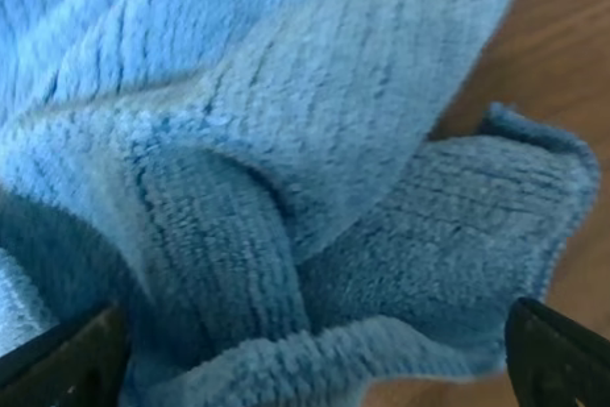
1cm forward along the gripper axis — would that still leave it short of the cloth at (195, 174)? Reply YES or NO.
YES
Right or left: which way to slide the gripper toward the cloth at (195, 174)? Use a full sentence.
Relative to the gripper, the cloth at (195, 174) is on the left.
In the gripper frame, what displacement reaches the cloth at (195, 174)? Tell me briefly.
Move the gripper 2.9cm left, 2.6cm up and 2.8cm forward.
